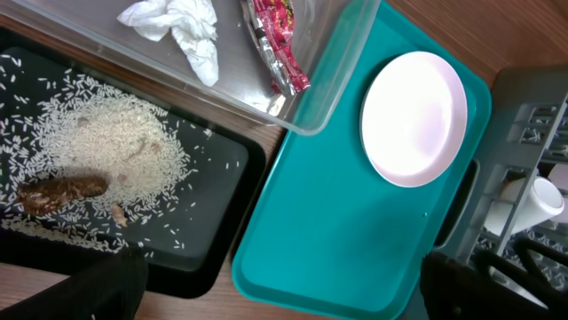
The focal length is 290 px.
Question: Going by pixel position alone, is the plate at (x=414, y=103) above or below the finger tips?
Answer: above

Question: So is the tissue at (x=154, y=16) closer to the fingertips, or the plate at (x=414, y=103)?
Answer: the tissue

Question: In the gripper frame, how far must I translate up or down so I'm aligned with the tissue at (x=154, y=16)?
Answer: 3.0 inches up

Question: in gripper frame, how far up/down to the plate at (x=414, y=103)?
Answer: 1.4 inches down

